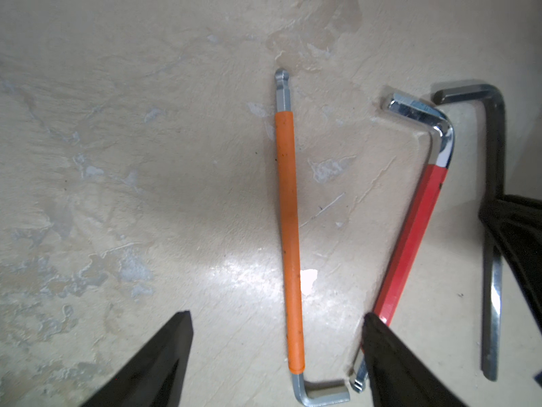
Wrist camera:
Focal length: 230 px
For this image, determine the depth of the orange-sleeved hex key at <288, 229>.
14 cm
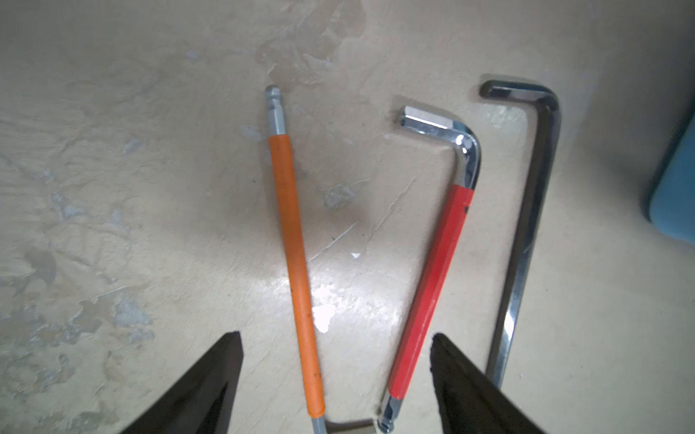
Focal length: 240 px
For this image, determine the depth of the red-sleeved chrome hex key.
12 cm
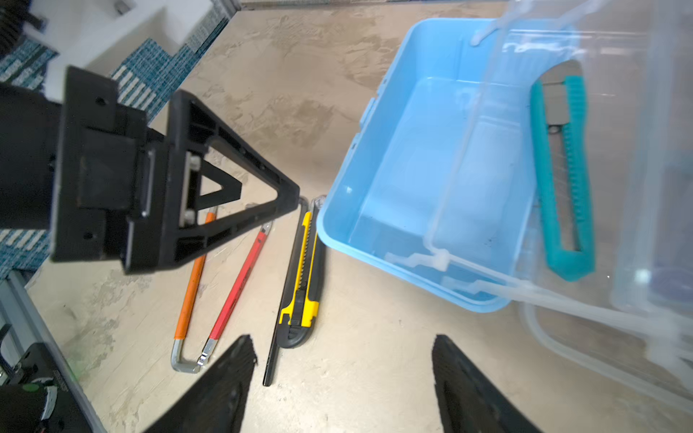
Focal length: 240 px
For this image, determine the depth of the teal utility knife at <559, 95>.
18 cm
